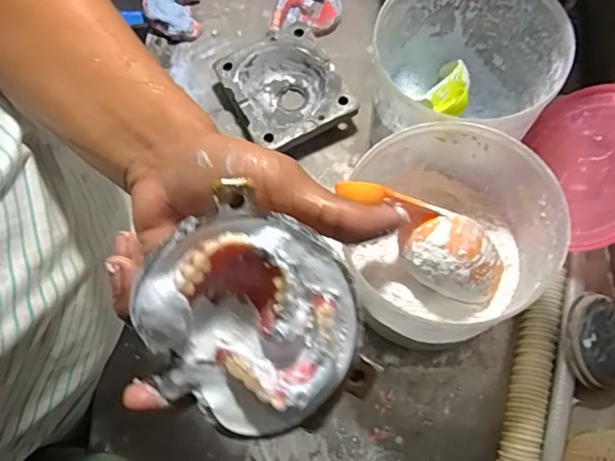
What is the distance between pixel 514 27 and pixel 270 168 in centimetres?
35.9

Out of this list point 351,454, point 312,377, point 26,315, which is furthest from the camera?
point 351,454

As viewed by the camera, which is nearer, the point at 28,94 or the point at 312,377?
the point at 312,377

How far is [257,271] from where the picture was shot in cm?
23.4

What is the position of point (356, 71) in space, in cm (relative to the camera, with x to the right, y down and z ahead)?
(5.8, -18.8, 61.6)

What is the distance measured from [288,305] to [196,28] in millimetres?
480

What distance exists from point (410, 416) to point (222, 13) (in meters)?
0.500

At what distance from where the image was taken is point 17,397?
1.092 ft

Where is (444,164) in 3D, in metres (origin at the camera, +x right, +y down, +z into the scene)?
(0.121, -0.058, 0.461)

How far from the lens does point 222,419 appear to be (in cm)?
23.8

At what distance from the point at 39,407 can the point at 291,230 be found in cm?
23.8

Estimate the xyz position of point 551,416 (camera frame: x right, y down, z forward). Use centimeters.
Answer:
(20.6, 15.7, 44.1)

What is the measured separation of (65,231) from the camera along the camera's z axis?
0.347 m

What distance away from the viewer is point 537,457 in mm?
428

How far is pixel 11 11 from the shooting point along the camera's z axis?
30.7 cm

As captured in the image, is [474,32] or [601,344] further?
[474,32]

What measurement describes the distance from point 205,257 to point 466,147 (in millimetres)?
278

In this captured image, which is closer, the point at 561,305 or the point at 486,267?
the point at 486,267

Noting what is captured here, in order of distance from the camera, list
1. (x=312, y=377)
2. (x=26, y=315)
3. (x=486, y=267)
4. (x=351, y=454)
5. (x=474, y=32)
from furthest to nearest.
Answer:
1. (x=474, y=32)
2. (x=351, y=454)
3. (x=486, y=267)
4. (x=26, y=315)
5. (x=312, y=377)

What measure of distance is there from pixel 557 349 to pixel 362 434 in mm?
189

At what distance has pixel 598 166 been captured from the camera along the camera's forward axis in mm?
474

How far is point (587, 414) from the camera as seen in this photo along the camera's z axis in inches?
18.52

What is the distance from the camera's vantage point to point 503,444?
0.436 m
